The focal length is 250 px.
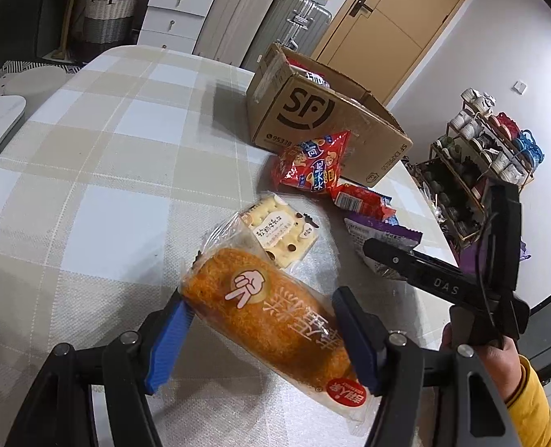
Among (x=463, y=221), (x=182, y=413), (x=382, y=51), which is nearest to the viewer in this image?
(x=182, y=413)

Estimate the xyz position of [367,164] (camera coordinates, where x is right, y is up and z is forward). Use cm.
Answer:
(14.5, 9.3, 36.8)

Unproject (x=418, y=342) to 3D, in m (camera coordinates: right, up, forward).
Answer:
(0.180, -0.147, 0.247)

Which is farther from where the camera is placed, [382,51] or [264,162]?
[382,51]

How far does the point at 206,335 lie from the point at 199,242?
0.078 m

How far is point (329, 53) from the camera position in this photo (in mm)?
2097

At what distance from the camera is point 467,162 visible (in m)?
1.603

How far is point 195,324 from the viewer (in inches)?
6.18

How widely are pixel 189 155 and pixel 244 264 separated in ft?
0.624

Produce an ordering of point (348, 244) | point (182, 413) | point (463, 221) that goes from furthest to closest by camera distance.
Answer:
1. point (463, 221)
2. point (348, 244)
3. point (182, 413)

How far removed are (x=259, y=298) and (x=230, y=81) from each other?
47.7 centimetres

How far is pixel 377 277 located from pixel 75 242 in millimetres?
305

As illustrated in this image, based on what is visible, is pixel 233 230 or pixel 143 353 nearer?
pixel 143 353

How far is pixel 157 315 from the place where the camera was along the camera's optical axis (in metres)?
0.087

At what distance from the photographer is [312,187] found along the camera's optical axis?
0.281 m

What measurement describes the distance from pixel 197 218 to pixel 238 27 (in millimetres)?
1664

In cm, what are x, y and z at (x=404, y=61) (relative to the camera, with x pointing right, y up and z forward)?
(153.9, 190.5, 220.3)

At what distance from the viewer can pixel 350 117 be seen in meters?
0.300

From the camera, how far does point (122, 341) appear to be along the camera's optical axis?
0.066 meters

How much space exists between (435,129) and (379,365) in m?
2.826

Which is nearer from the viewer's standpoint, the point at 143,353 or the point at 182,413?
the point at 143,353

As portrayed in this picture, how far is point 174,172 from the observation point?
23.2cm

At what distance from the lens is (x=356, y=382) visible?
0.286 feet
